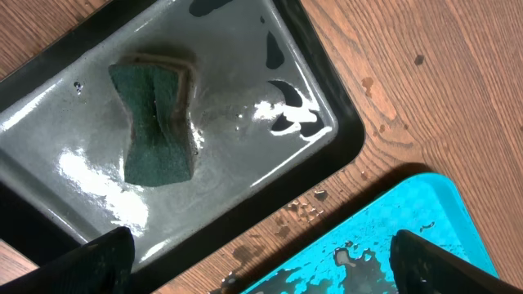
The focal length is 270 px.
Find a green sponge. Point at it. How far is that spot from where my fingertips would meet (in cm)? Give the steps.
Where the fingertips would meet: at (259, 241), depth ~ 9.5 cm
Green sponge: at (149, 84), depth ~ 17.9 cm
Forward = object depth - fingertip depth = 17.9 - 9.5 = 8.4 cm
Right of the fingertips ~ -7.5 cm
Down from the fingertips ~ -7.7 cm
Straight-line distance = sqrt(forward**2 + right**2 + down**2) = sqrt(8.4**2 + (-7.5)**2 + (-7.7)**2) = 13.6 cm
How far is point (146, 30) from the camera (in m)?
0.195
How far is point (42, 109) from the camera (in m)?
0.200
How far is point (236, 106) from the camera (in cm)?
22.3
